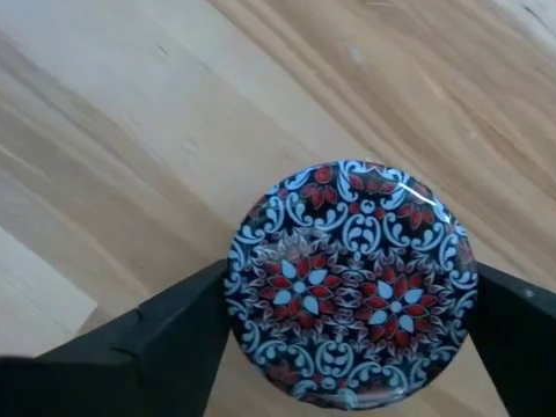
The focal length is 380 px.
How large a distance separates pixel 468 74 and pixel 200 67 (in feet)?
0.300

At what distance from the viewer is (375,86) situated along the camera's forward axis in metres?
0.125

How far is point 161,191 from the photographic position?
0.137 m

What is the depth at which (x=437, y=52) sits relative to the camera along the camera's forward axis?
12.2cm

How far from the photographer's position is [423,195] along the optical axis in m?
0.085

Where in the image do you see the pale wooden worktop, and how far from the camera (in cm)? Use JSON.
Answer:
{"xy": [80, 139], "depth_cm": 14.0}

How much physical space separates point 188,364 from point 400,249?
0.052 metres

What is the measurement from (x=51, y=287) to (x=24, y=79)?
0.245 feet

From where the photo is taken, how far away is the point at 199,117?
134 mm

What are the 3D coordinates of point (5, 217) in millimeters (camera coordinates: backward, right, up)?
(-145, -97, -3)

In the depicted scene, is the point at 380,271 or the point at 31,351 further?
the point at 31,351

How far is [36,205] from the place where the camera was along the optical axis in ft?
0.470

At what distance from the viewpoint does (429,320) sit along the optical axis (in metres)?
0.086

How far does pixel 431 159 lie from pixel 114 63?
0.377ft

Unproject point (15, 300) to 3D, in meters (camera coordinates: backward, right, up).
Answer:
(-0.146, -0.094, -0.033)

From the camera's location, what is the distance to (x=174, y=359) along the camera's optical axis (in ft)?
0.233

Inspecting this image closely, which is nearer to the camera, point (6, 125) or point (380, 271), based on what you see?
point (380, 271)
